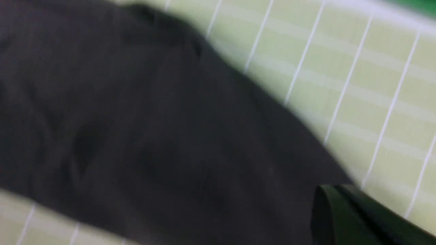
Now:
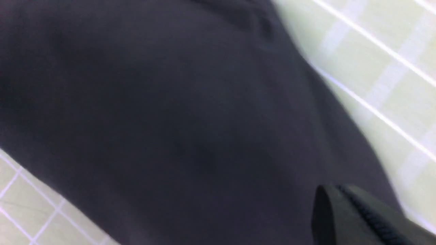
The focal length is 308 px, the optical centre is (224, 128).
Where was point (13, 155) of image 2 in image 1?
out of view
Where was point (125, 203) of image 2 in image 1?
out of view
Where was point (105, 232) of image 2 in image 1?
out of view
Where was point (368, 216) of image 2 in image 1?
on the gripper
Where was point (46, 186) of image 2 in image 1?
out of view
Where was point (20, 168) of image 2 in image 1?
out of view
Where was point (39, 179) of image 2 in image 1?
out of view
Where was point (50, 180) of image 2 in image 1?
out of view
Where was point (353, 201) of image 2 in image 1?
on the gripper
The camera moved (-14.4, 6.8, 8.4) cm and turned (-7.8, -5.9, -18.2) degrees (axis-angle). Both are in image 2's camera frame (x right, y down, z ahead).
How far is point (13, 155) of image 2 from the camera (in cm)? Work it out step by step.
Match in image 1: out of view, so can't triangulate
Depth ≈ 27.2 cm
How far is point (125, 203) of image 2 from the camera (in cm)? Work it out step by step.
Match in image 1: out of view, so can't triangulate
Depth ≈ 25.8 cm
